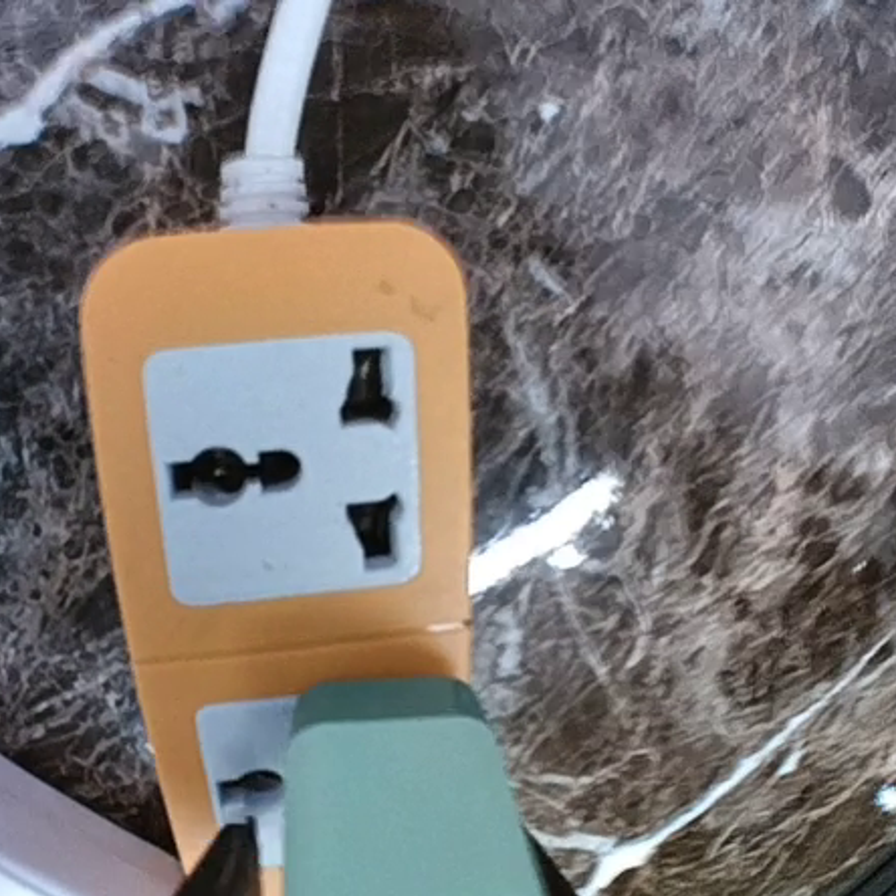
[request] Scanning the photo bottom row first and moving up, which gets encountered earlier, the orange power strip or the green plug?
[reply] the green plug
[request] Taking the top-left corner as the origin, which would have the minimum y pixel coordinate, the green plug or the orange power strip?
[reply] the orange power strip
